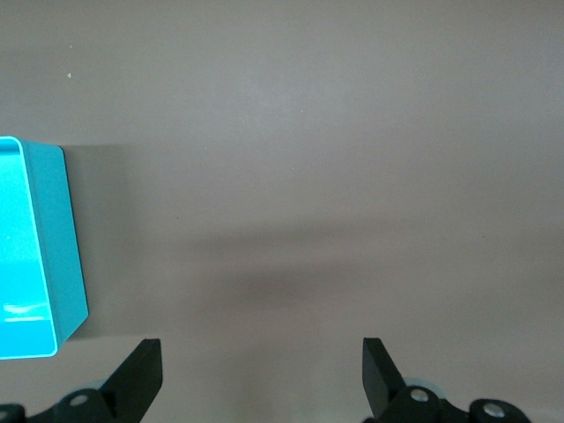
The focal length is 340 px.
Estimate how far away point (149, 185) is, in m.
0.55
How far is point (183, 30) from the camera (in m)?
0.51
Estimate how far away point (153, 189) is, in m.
0.56
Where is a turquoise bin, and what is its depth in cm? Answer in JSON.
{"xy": [44, 260], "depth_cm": 47.9}
